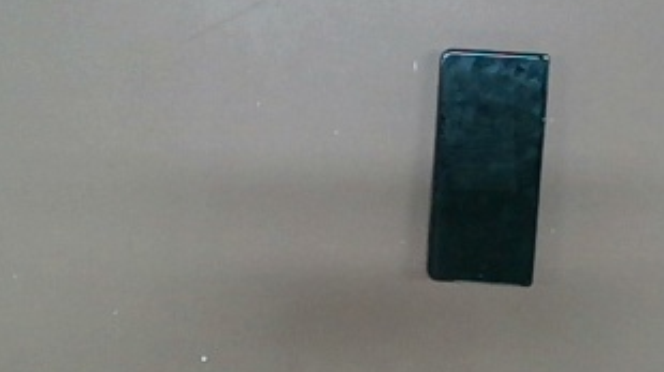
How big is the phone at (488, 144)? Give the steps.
Real size ≈ 15.5 cm
Endpoints: (479, 280), (495, 51)
Size in the image = √((495 - 479)² + (280 - 51)²) = 230 px
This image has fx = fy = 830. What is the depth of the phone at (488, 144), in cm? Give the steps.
Depth = focal length × real size / size in the image = 830 × 15.5 / 230 = 55.9 cm
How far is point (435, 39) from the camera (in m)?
0.553
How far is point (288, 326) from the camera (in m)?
0.574
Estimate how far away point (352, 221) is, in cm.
56.6
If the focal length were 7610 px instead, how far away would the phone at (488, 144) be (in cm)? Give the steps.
Depth = focal length × real size / size in the image = 7610 × 15.5 / 230 = 512.8 cm
